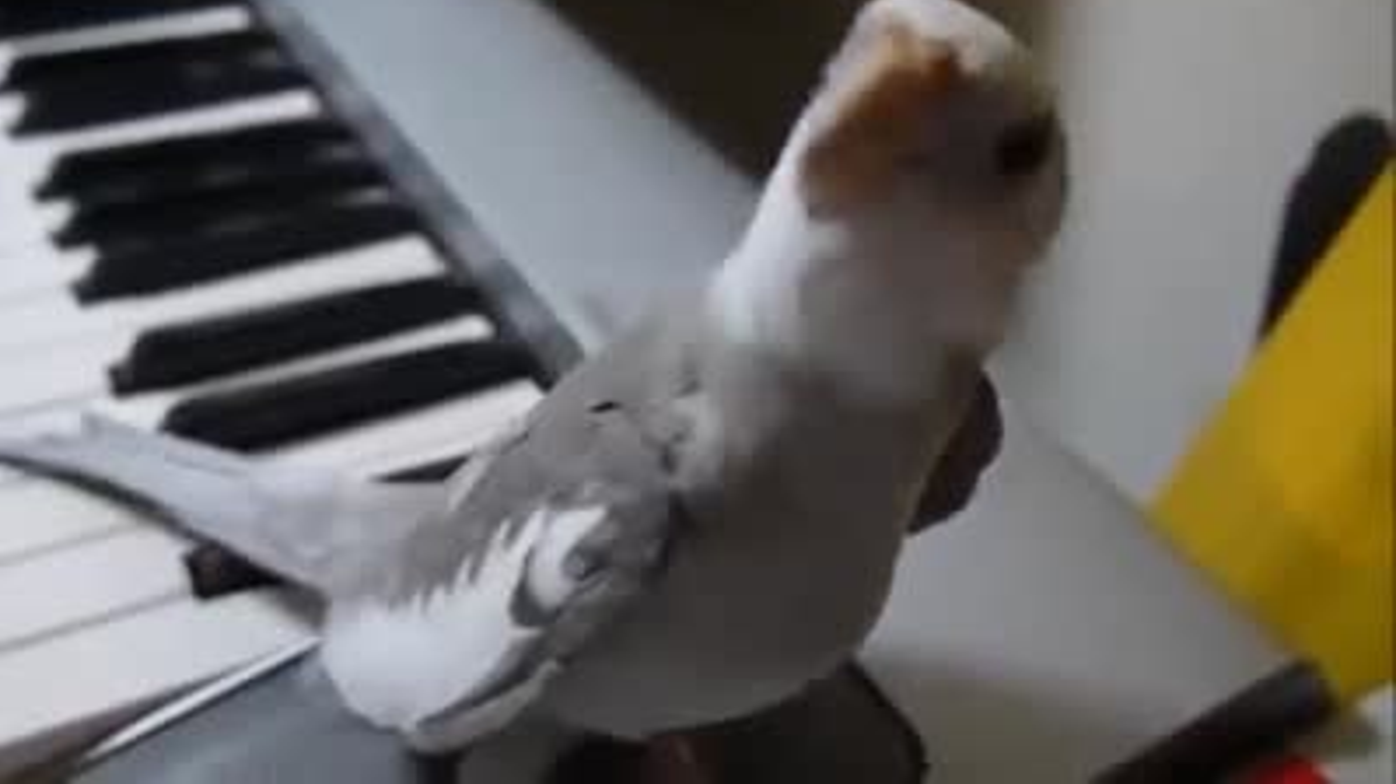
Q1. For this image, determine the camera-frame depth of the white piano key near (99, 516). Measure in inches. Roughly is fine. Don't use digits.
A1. thirty inches

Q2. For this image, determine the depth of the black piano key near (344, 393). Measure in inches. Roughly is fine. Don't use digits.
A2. thirty-one inches

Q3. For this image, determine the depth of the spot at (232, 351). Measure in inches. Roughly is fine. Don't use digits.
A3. thirty-two inches

